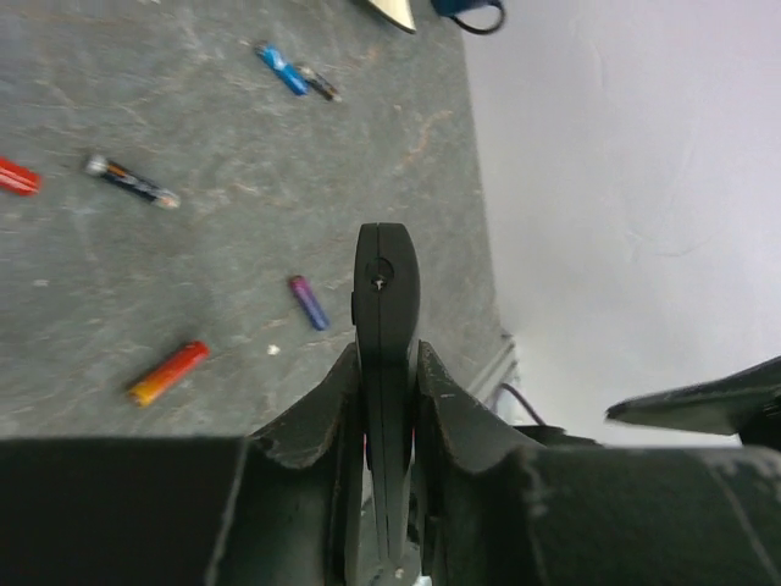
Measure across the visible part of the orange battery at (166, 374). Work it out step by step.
Physical span ≈ 4.2 cm
Endpoints: (134, 400), (205, 345)
Span in the image = sqrt((205 - 134)^2 + (400 - 345)^2) = 90 px
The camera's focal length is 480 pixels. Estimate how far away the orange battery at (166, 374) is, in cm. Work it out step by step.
Distance from the camera = focal length * physical span / span in the image = 480 * 4.2 / 90 = 22.4 cm
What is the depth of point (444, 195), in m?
0.564
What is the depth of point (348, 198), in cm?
38.7
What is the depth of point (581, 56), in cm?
62.5
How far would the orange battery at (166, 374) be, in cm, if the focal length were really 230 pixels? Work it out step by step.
Distance from the camera = focal length * physical span / span in the image = 230 * 4.2 / 90 = 10.7 cm
